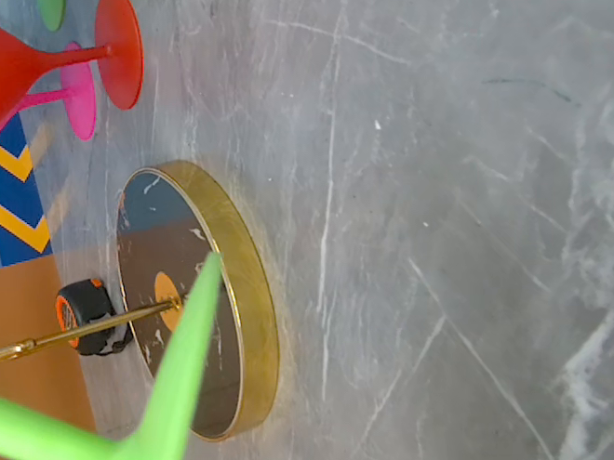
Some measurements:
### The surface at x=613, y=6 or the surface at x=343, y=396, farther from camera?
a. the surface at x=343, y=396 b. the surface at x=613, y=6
a

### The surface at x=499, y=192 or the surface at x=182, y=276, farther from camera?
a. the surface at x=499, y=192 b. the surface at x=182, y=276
b

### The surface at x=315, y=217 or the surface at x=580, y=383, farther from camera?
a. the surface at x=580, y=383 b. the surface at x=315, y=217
b

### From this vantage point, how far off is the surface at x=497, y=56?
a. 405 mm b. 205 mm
b

